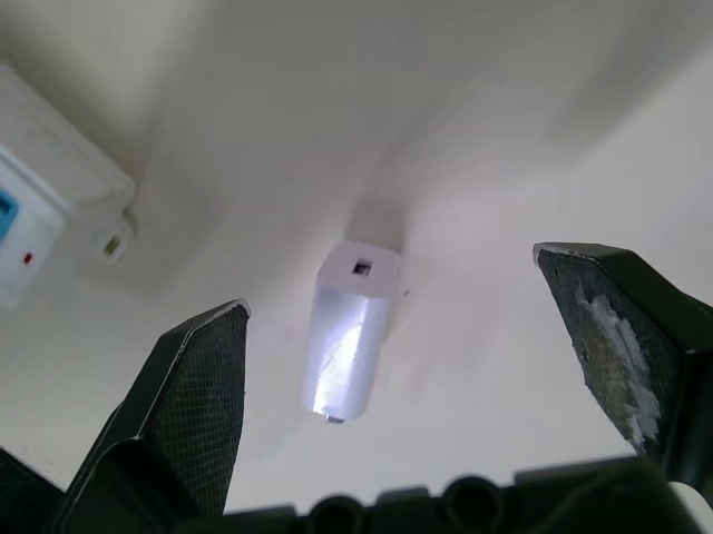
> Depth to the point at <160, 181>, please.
144 millimeters.
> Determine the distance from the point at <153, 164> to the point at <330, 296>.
75 millimeters.
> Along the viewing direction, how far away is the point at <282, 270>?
150 millimeters.
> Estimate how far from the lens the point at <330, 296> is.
119 millimeters.
